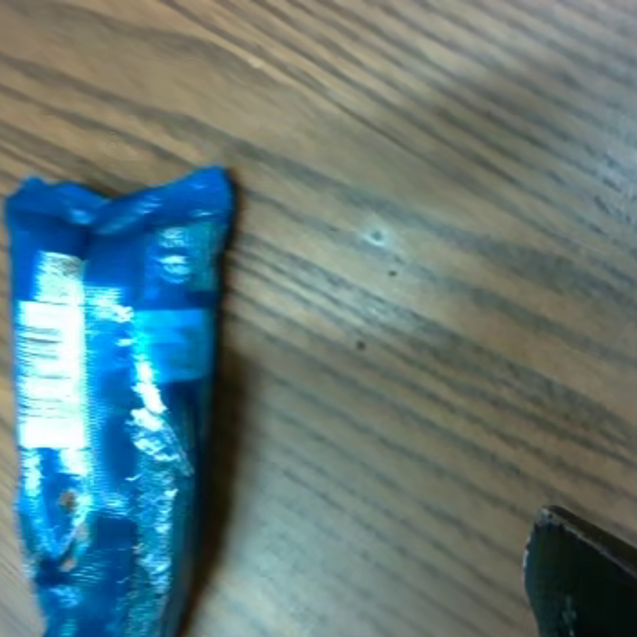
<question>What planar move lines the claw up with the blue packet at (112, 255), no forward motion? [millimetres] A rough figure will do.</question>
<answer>35 millimetres left, 26 millimetres up</answer>
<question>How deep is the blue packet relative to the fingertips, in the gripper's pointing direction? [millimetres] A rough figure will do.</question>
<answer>Approximately 67 millimetres</answer>
